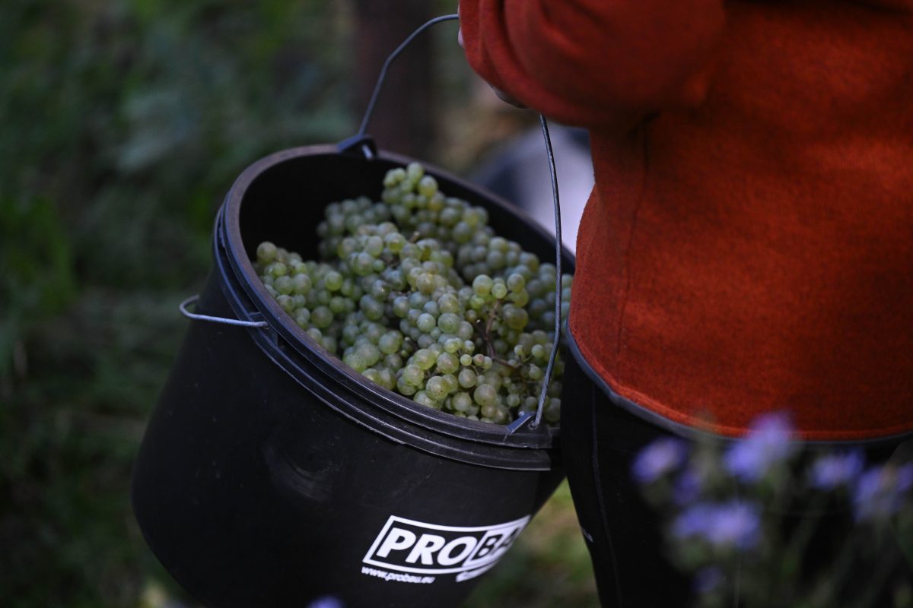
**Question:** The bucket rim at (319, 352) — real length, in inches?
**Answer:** About 11.4 in.

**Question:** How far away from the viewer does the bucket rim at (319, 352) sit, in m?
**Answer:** About 0.945 m.

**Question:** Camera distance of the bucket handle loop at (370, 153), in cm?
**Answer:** About 119.6 cm.

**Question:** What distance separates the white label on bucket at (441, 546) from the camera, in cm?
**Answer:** About 101.0 cm.

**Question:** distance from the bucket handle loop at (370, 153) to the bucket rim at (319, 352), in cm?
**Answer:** About 30.1 cm.

